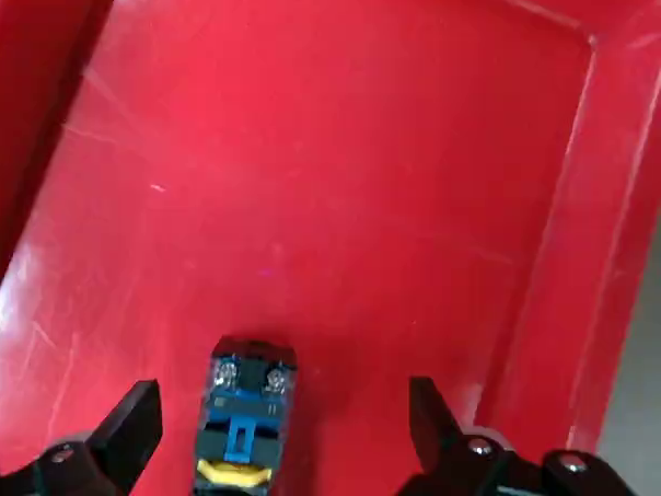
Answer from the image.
The red tray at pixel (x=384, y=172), left or right of the fingertips, and how much? I'd say 3.9 centimeters to the right.
How far in front of the tool tip does the red tray sit along the gripper's axis, ignoring sideways offset? Looks like 3.5 centimeters.
